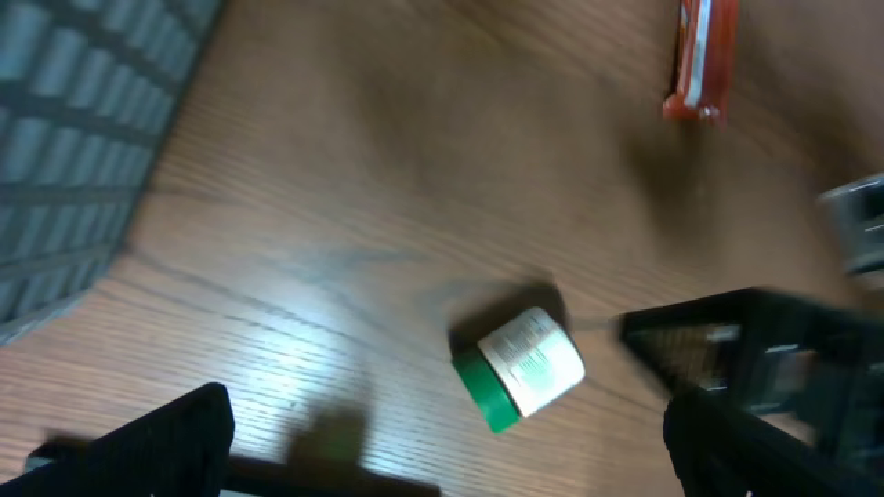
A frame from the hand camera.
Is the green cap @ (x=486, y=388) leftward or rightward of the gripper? right
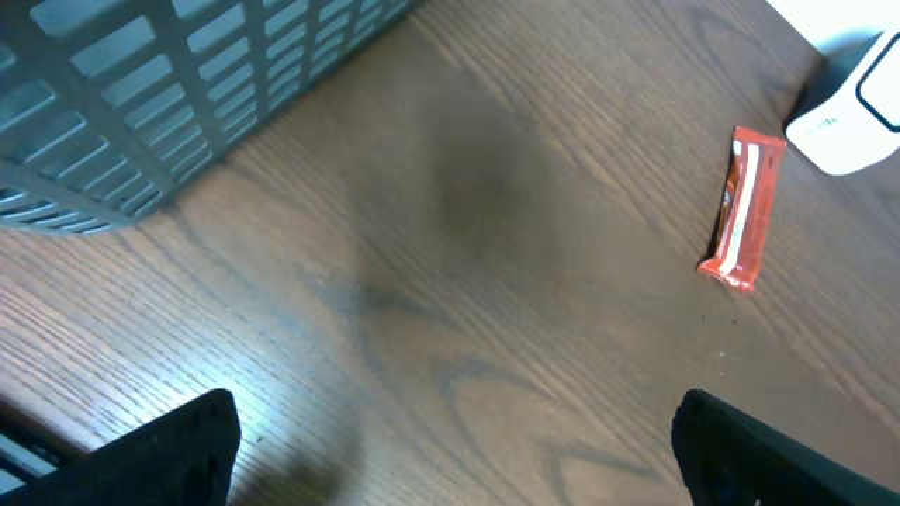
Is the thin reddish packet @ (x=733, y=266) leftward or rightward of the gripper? right
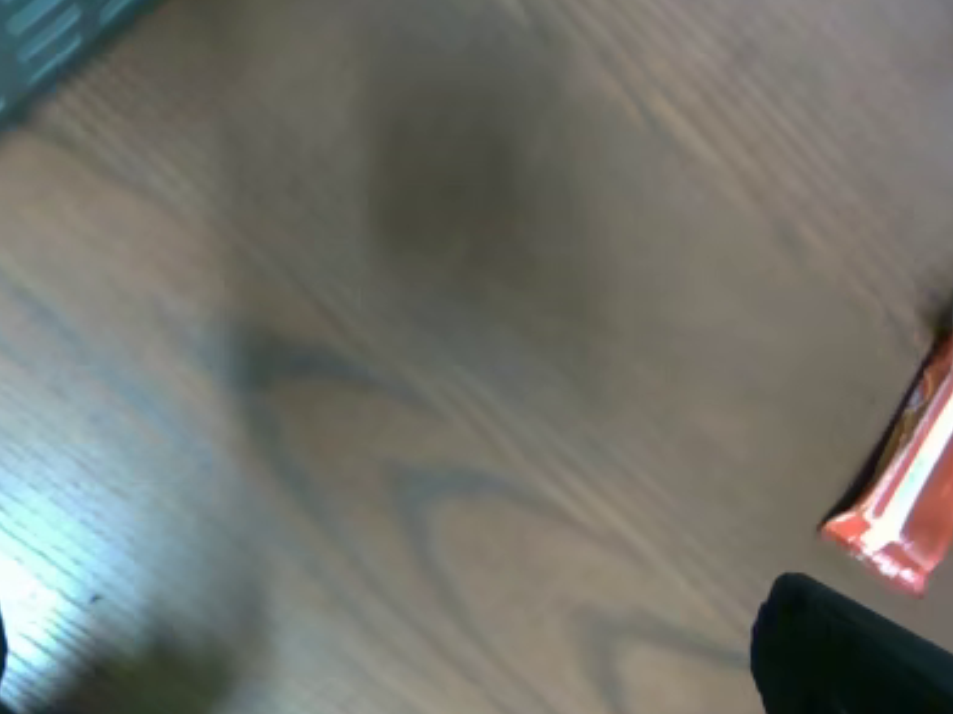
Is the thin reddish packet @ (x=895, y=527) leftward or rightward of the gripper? right
